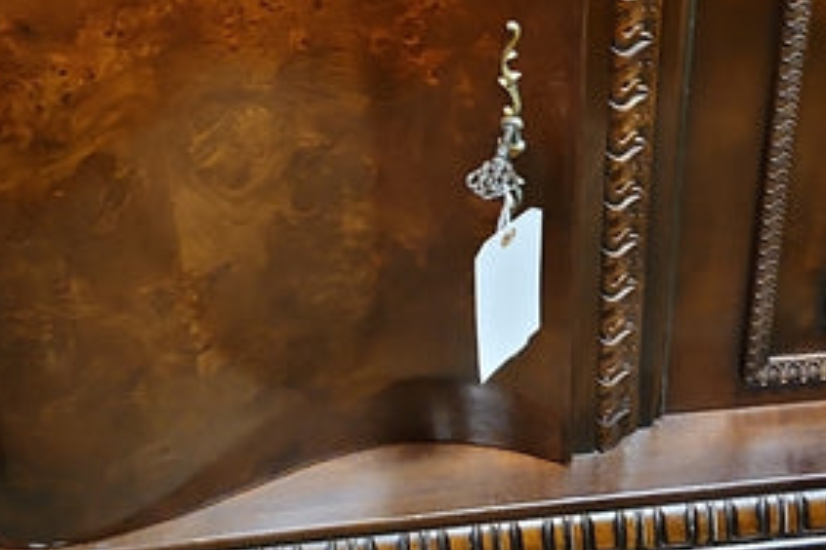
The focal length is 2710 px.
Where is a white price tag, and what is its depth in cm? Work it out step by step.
Pixel: (508, 291)
Edge pixels: (490, 378), (522, 212)
Apparent span = √((522 − 490)² + (378 − 212)²) = 169 px
Real span ≈ 11.3 cm
Distance from the camera = focal length × real span / apparent span = 2710 × 11.3 / 169 = 181.2 cm
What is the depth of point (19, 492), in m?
1.854
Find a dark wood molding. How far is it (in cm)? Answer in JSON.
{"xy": [637, 62], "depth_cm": 171.3}
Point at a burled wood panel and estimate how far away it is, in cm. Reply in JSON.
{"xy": [183, 95], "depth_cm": 169.1}
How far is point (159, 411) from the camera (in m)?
1.835
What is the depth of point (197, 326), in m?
1.802
